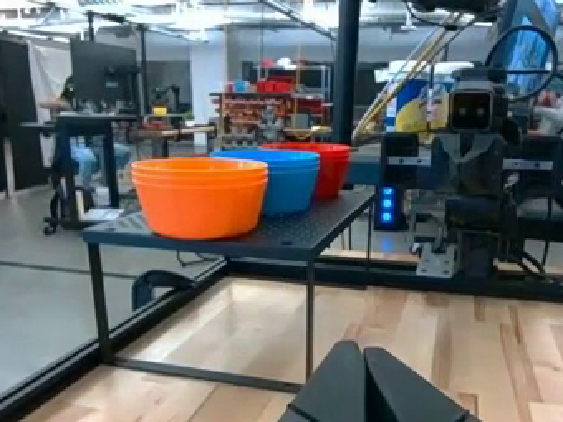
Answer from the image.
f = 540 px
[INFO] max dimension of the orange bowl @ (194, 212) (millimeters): 109
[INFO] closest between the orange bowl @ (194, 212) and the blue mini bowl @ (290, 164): orange bowl
